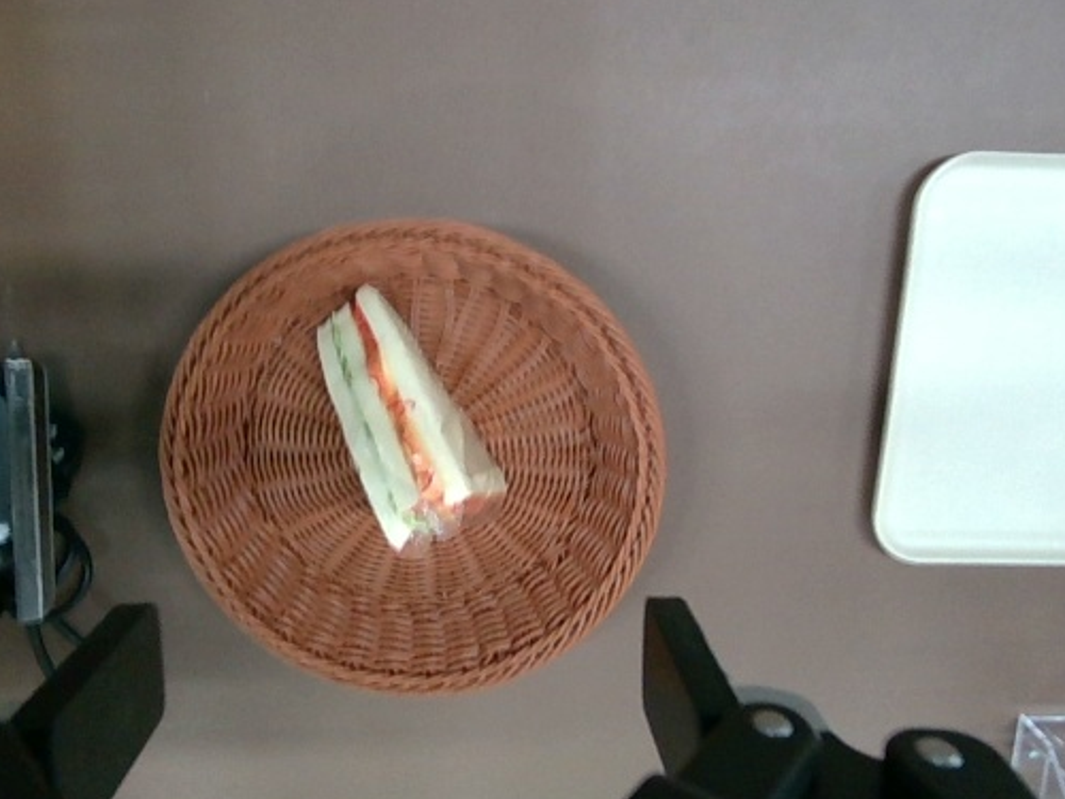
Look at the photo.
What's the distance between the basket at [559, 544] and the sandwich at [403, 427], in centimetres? around 16.4 cm
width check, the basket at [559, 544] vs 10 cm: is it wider yes
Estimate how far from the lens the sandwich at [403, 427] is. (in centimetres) around 42.7 cm
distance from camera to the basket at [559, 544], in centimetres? around 53.5 cm
